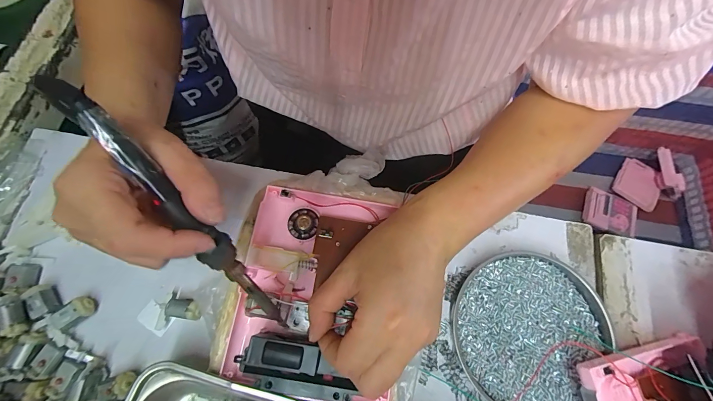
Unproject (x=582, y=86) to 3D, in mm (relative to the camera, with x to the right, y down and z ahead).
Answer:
(178, -90, 247)

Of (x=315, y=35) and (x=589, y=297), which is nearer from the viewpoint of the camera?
(x=315, y=35)

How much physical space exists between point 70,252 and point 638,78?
1.682ft

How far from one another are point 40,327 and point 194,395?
6.09 inches

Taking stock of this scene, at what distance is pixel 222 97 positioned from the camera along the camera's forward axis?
0.712m

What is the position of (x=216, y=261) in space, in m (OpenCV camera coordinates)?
(-0.090, 0.039, 0.202)

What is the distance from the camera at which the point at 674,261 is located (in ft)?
1.011

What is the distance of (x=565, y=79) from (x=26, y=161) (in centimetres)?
51.4

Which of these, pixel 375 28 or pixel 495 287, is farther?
pixel 495 287

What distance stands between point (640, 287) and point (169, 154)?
0.415m

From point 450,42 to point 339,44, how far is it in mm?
82

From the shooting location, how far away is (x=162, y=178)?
0.612 feet

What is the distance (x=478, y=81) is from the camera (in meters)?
0.247

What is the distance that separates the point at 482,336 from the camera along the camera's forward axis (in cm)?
28.0

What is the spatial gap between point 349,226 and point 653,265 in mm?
300

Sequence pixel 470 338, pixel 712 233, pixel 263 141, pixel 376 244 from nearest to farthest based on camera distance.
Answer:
pixel 376 244
pixel 470 338
pixel 263 141
pixel 712 233

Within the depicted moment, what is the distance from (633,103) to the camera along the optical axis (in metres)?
0.238

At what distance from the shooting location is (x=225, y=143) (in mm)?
863

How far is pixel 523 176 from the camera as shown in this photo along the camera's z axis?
25.1cm

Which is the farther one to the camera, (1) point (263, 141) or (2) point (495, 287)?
(1) point (263, 141)

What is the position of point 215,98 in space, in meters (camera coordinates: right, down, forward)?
(-0.311, -0.226, 0.697)

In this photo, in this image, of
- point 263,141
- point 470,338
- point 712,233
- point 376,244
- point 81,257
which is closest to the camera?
point 376,244

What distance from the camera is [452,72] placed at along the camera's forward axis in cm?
25.2
